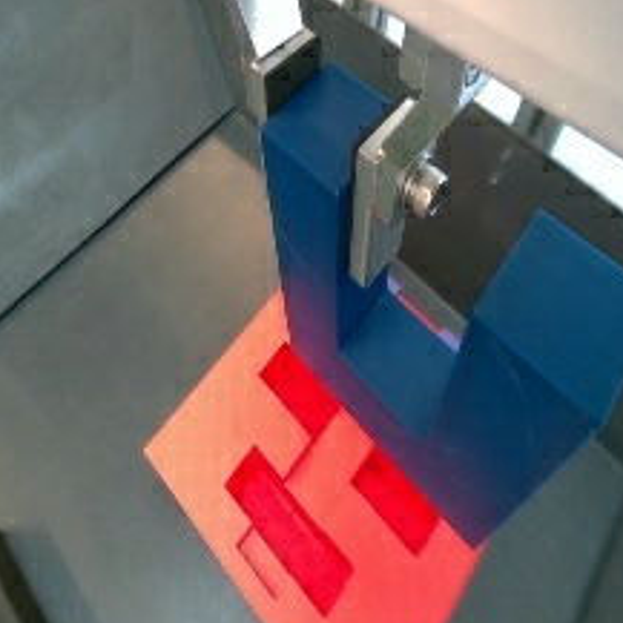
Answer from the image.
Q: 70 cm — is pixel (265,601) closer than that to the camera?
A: Yes.
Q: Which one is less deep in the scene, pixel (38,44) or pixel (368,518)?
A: pixel (368,518)
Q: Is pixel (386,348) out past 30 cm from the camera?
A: No.
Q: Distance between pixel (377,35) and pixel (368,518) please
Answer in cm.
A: 32
